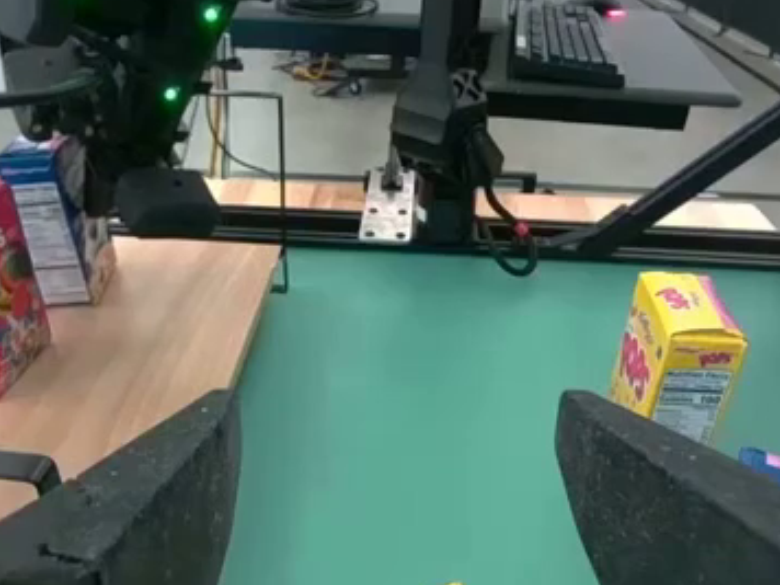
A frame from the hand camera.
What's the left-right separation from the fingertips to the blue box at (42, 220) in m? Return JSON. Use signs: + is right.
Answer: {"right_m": -0.218}
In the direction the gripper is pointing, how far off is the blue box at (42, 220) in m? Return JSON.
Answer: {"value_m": 0.388}
